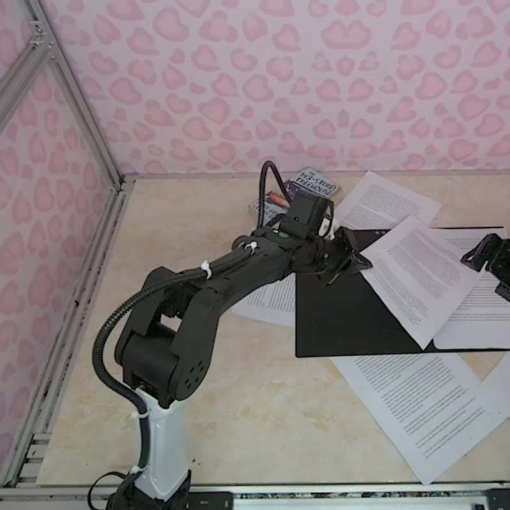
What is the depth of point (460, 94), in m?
1.093
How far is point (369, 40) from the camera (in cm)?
99.6
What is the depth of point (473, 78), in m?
1.066
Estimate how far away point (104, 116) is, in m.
1.127
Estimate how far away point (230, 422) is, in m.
0.850
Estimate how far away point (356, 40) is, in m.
0.996
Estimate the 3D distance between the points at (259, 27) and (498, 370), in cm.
82.0
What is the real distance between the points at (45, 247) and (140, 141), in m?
0.342
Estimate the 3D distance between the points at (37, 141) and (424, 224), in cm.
85.4
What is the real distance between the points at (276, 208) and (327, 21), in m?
0.429
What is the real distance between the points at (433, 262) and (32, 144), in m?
0.860
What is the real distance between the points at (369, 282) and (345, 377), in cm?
18.4
